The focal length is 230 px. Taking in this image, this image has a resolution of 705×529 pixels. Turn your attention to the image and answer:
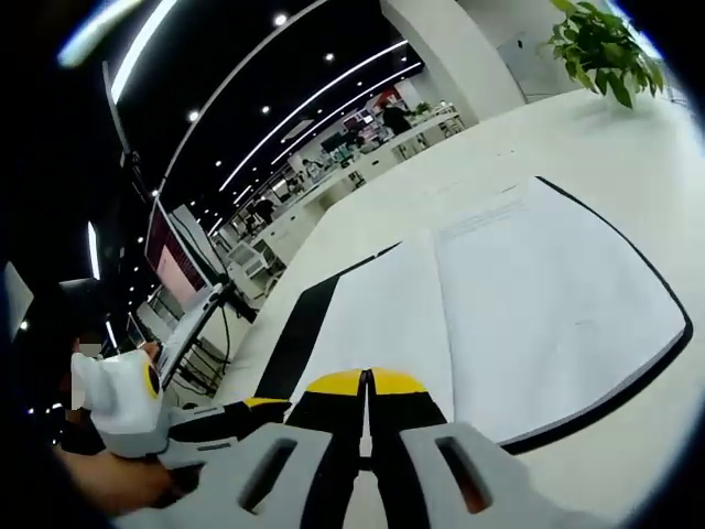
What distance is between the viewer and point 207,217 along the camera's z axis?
196.19 inches

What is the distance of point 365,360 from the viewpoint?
21.8cm

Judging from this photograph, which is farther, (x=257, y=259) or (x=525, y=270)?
(x=257, y=259)

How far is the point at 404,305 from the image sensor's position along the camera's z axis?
24.4cm

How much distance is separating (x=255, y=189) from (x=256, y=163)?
68.3cm

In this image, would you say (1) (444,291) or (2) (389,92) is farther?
(2) (389,92)

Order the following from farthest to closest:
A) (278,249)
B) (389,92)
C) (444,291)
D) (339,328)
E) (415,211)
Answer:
1. (389,92)
2. (278,249)
3. (415,211)
4. (339,328)
5. (444,291)

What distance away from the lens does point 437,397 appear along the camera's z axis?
14.0cm

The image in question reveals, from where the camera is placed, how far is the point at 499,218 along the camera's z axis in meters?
0.245

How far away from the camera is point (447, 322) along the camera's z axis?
189mm

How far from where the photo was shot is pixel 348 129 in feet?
14.513

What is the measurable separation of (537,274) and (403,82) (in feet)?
23.266

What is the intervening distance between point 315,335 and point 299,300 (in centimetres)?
15.8

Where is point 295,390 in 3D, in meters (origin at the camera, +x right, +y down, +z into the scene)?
(-0.080, 0.147, 0.247)

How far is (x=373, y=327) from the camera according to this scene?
251 millimetres

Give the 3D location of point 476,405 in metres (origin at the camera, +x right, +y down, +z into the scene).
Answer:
(0.073, 0.086, 0.117)

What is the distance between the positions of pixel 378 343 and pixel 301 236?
2.547m

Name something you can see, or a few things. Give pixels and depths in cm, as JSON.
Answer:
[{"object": "page", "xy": [551, 287], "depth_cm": 13.8}]
